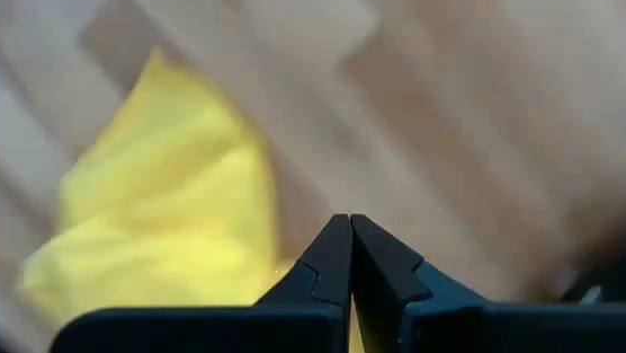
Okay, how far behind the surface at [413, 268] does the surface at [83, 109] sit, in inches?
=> 5.4
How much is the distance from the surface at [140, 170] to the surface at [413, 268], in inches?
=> 6.9
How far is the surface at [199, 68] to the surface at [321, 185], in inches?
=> 3.7
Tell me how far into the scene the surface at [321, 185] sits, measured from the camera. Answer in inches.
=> 8.4
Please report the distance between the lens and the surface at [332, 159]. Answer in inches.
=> 8.3
